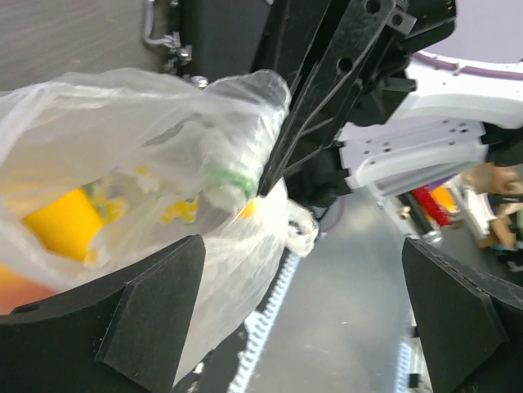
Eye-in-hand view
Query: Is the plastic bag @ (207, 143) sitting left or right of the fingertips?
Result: left
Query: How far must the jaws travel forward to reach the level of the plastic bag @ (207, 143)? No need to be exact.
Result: 5 cm
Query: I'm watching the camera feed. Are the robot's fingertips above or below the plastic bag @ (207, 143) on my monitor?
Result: below
